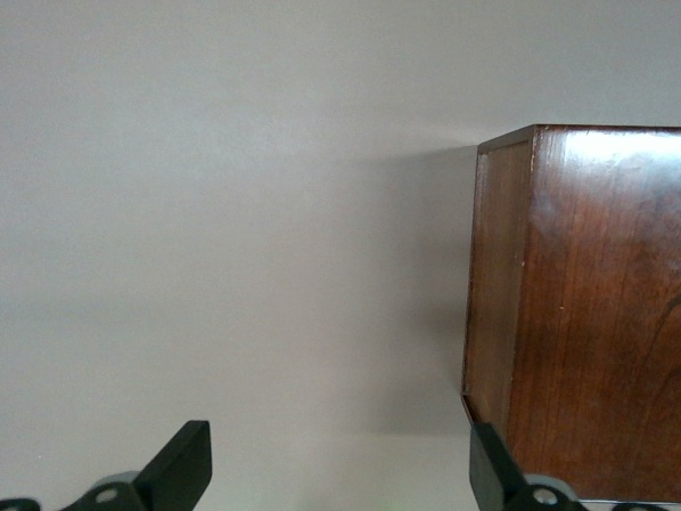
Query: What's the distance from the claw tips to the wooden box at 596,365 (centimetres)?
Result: 31.4 centimetres
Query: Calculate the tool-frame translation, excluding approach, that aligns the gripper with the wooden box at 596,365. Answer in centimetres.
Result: 21.4 centimetres to the right, 3.5 centimetres down
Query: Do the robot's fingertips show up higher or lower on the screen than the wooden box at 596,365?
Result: lower
